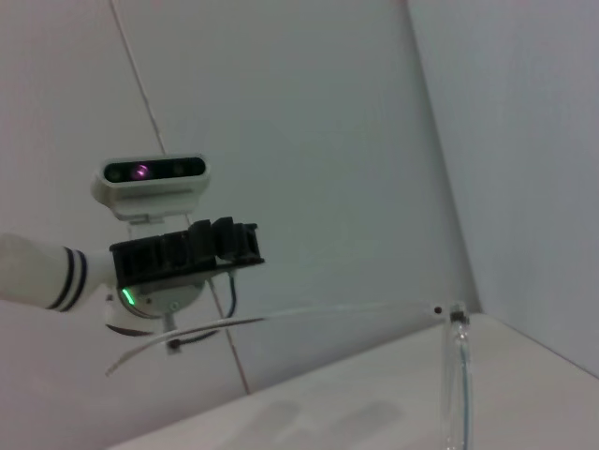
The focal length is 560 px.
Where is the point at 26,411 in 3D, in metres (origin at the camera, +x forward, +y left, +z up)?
(0.742, 0.362, -0.239)

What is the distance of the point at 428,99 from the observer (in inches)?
30.54

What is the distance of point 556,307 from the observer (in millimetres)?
645

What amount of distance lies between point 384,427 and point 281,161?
35.0 cm

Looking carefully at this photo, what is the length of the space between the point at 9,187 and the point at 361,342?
0.504 metres

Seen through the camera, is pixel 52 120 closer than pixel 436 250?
Yes

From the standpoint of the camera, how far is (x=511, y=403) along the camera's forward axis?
60.3 centimetres

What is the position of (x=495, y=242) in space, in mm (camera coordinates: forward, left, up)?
(732, -244, -20)

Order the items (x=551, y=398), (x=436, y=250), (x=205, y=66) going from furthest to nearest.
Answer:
1. (x=436, y=250)
2. (x=205, y=66)
3. (x=551, y=398)

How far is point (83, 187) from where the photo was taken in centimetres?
69.7

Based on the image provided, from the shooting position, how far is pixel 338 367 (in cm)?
78.0

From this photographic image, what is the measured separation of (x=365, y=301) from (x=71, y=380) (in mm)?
407

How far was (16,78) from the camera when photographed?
0.658 metres

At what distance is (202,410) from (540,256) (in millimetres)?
486

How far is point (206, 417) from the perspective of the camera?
0.757 m

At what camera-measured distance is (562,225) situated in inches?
22.69

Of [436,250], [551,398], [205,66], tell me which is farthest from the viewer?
[436,250]

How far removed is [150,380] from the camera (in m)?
0.767

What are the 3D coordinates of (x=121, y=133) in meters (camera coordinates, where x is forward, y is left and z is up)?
(0.695, 0.225, 0.113)

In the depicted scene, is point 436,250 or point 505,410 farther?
point 436,250

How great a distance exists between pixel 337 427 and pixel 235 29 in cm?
49.0

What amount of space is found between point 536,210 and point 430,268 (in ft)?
0.772

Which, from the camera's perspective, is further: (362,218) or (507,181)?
(362,218)
